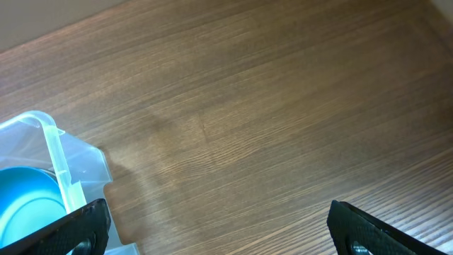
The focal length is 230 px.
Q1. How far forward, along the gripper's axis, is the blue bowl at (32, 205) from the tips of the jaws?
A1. For the fingertips to be even with the blue bowl at (32, 205), the arm must advance 18.5cm.

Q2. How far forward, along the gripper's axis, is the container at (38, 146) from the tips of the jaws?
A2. For the fingertips to be even with the container at (38, 146), the arm must advance 19.9cm.

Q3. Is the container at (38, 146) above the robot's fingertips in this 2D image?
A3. Yes.

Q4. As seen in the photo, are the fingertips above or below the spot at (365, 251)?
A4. The fingertips appear above the spot at (365, 251) in the photo.

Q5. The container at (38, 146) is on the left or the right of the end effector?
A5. To reach the container at (38, 146), the hand has to go left.

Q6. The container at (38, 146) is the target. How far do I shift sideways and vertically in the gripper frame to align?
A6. To line the gripper up with the container at (38, 146) in its own frame, it should move 25.6cm to the left and 8.3cm down.

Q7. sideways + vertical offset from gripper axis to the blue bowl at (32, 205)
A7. In the gripper's frame, pointing the fingers straight at the blue bowl at (32, 205) calls for a shift of 28.7cm to the left and 17.6cm down.

